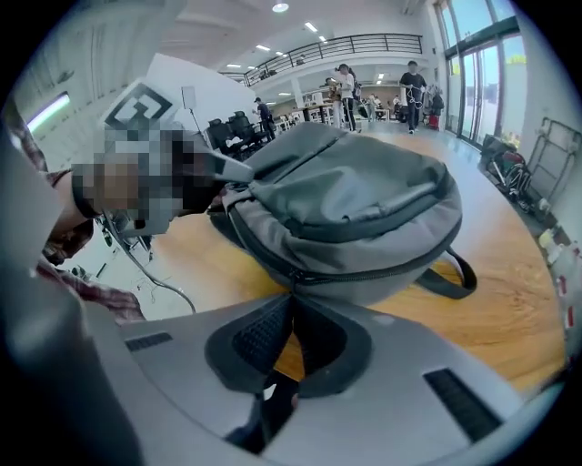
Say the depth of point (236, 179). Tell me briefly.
About 0.17 metres.
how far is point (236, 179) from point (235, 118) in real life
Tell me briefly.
Best guess: 3.89 metres.
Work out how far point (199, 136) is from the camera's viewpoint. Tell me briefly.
Somewhere near 2.33 metres.
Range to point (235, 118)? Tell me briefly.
I'd say 2.70 metres.
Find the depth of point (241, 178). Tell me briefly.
That's 0.17 metres.
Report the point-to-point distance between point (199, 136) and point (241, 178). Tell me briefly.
Straight line: 3.51 metres.
